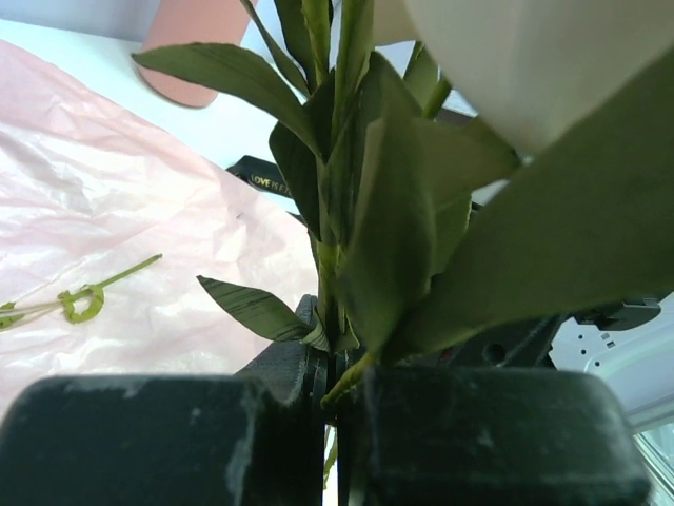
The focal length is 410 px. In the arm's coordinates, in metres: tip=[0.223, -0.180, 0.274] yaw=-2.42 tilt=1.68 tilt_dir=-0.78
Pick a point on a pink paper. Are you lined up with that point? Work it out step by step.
Pink paper: at (103, 192)
Where the gripper would land if it went straight down: (127, 503)
Gap right in the picture ≈ -0.124 m
Gap up in the picture ≈ 0.263 m
Picture right, in the arm's axes = (cos(yaw), sin(yaw)) = (cos(-2.42), sin(-2.42)) = (-0.751, -0.661)
Picture up, in the arm's axes = (-sin(yaw), cos(yaw)) = (0.661, -0.751)
Move = gap right × picture right + gap up × picture up = -0.124 × (-0.751, -0.661) + 0.263 × (0.661, -0.751) = (0.267, -0.116) m
Target = tip + move = (0.223, -0.180) + (0.267, -0.116) = (0.490, -0.296) m
Distance to move = √(0.267² + (-0.116)²) = 0.291 m
Lined up (within 0.02 m)? 0.291 ≥ 0.02, so no
